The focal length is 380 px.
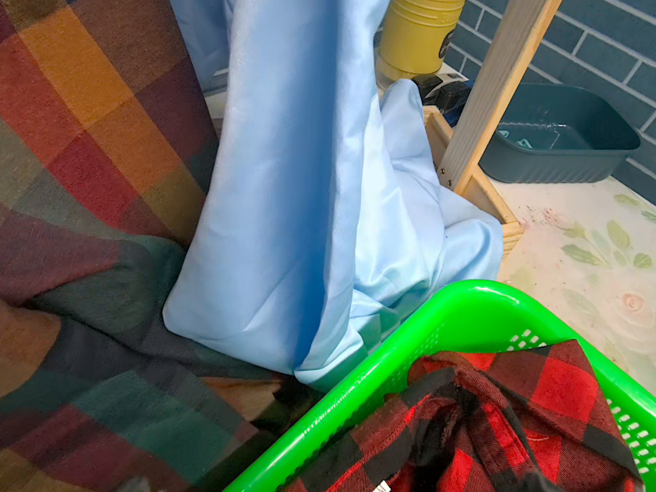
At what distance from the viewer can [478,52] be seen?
76.2 centimetres

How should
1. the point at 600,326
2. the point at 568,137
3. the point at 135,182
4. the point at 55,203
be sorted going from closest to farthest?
the point at 55,203
the point at 135,182
the point at 600,326
the point at 568,137

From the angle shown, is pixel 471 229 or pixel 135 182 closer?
pixel 135 182

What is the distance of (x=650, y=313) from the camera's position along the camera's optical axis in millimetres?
456

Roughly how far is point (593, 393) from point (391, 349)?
0.14m

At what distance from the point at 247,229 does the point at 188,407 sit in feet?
0.42

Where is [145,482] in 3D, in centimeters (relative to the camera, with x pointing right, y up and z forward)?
(-4.2, -5.1, 8.5)

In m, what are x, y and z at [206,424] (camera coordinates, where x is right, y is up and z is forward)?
(-0.079, -0.109, 0.241)

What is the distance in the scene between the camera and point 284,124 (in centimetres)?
16.6

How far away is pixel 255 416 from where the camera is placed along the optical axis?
26.9 cm

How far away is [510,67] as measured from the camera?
0.38 meters

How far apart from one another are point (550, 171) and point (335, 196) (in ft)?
1.69

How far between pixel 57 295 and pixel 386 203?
0.26 meters

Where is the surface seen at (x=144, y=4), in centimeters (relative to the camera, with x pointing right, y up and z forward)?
(-10.7, 13.1, 22.8)

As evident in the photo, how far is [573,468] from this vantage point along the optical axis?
238 mm

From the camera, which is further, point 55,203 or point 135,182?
point 135,182

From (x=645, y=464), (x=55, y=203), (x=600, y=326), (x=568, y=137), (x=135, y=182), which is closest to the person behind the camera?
(x=55, y=203)

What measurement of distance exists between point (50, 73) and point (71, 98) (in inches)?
0.52

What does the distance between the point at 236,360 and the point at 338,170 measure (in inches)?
6.53

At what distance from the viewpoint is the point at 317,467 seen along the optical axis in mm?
224

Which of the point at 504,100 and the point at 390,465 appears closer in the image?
the point at 390,465

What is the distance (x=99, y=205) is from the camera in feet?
0.70

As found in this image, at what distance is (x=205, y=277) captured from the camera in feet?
0.65
